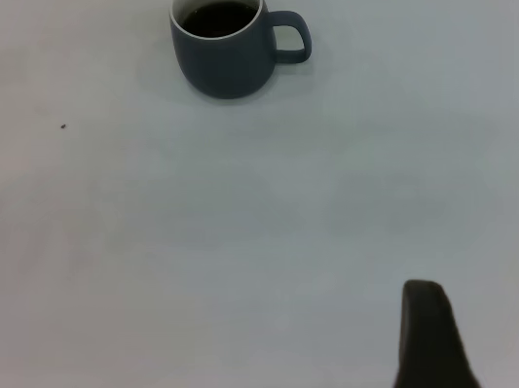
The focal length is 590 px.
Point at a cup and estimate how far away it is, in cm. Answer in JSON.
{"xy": [230, 66], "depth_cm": 52.7}
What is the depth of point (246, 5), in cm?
56.6
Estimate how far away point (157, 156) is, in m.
0.54
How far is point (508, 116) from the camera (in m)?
0.56
